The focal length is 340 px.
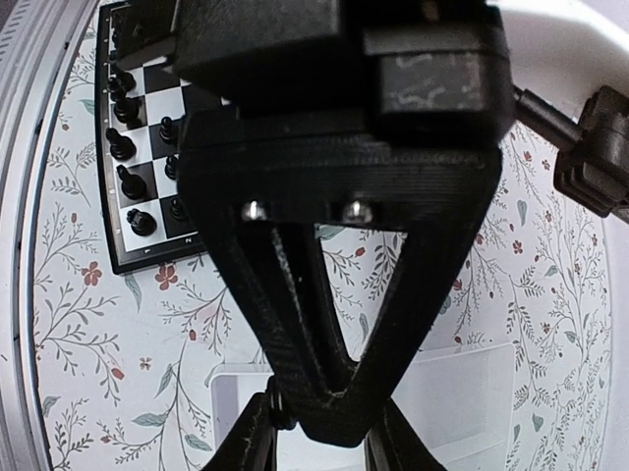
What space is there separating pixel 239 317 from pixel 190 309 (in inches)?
1.49

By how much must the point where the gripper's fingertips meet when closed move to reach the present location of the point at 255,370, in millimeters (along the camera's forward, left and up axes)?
(145, 48, -52)

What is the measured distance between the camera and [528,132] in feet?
1.215

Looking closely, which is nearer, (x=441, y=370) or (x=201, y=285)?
(x=201, y=285)

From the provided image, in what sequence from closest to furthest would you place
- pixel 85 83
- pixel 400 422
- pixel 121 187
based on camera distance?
pixel 400 422 < pixel 121 187 < pixel 85 83

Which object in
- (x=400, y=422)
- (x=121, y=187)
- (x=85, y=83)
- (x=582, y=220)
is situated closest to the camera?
(x=400, y=422)

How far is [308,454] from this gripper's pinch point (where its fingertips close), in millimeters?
189

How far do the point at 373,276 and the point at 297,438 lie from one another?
0.149 metres

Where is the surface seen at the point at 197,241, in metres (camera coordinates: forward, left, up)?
(0.231, 0.086, -0.006)

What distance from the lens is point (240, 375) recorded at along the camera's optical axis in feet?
0.768

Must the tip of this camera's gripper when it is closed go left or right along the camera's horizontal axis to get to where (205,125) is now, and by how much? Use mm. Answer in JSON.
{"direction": "left", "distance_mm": 24}

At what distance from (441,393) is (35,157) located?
426 millimetres

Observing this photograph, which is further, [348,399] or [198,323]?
[198,323]

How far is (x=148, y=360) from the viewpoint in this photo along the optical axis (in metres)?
0.219

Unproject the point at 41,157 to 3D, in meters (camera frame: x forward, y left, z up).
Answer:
(0.221, 0.241, 0.067)

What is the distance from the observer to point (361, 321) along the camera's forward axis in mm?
266

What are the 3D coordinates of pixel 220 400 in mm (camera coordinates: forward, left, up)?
(225, 72, -127)

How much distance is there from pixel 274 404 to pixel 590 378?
49.4 cm

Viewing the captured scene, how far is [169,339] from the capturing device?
227 millimetres

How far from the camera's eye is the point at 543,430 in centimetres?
29.6

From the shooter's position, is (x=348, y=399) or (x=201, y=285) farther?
(x=201, y=285)

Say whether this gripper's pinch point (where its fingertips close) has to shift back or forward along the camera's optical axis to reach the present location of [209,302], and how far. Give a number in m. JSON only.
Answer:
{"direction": "forward", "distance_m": 0.147}

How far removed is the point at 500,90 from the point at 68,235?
11.39 inches

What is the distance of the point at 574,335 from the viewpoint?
1.090 ft

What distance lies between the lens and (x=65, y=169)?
0.226 metres

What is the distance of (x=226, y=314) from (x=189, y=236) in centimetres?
6.4

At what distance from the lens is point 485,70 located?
33mm
